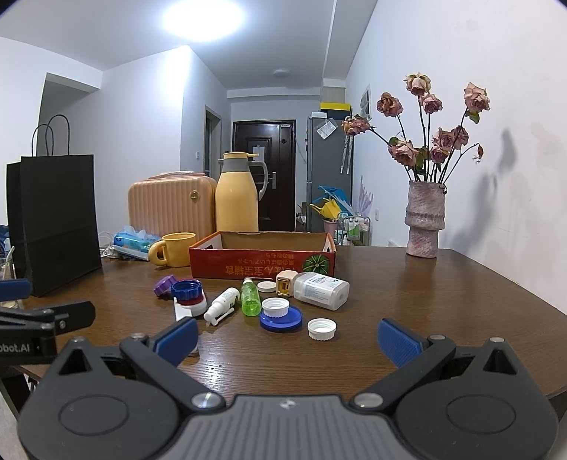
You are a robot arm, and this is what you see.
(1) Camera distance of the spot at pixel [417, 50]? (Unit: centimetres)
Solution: 112.1 centimetres.
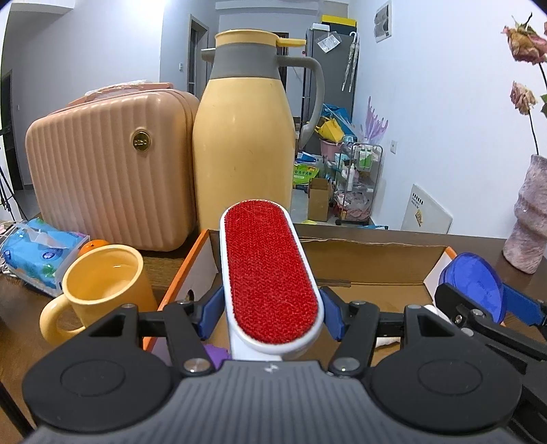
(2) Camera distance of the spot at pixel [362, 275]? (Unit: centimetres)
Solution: 32.4 centimetres.
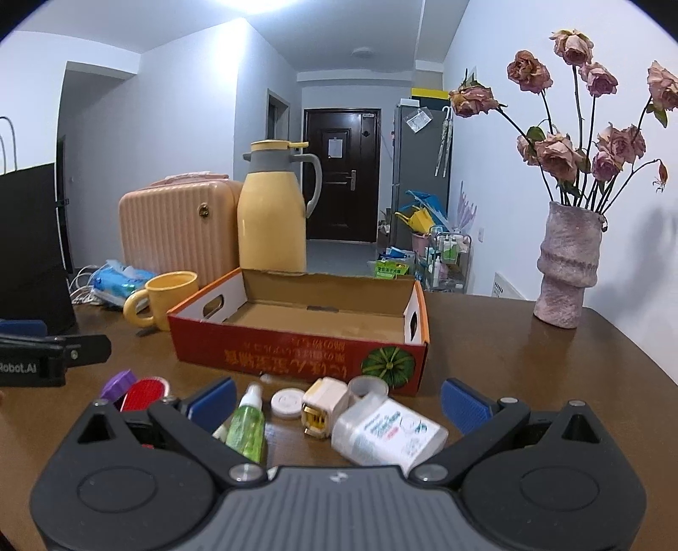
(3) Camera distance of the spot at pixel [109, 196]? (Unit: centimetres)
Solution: 281.8 centimetres.
